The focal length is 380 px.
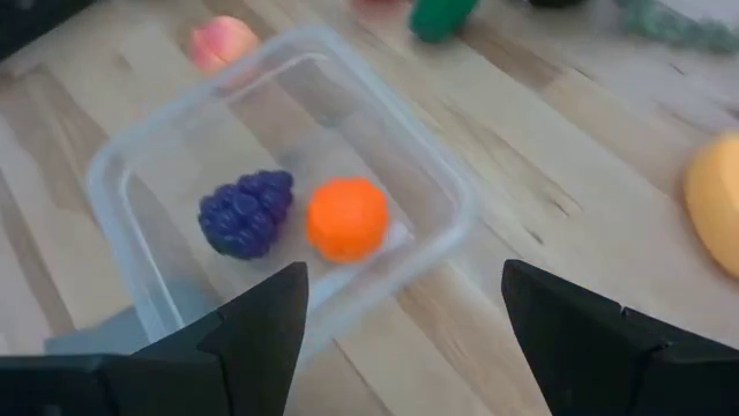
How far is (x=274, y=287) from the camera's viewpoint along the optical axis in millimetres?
86

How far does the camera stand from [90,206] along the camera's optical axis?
0.29m

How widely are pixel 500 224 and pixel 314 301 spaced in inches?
5.10

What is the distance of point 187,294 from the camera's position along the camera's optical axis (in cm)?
22.4

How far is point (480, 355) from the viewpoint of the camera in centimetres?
21.7

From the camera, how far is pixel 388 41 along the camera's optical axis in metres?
0.31

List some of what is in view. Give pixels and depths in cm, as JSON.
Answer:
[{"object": "yellow fruit", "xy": [715, 198], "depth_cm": 20.8}]

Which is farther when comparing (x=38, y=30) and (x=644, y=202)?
(x=38, y=30)

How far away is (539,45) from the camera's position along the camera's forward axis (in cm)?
28.9

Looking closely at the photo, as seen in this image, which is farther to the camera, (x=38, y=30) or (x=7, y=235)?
(x=38, y=30)

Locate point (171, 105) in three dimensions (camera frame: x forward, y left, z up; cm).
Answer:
(22.3, 12.0, 6.3)

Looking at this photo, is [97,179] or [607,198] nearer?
[97,179]

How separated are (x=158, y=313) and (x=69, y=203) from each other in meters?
0.18

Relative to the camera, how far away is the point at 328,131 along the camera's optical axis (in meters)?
0.28

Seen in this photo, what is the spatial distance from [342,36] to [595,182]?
22.6cm

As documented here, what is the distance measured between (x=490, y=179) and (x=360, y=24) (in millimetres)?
176

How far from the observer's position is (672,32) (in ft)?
0.89

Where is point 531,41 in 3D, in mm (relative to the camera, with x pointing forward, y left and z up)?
(291, -125, 132)
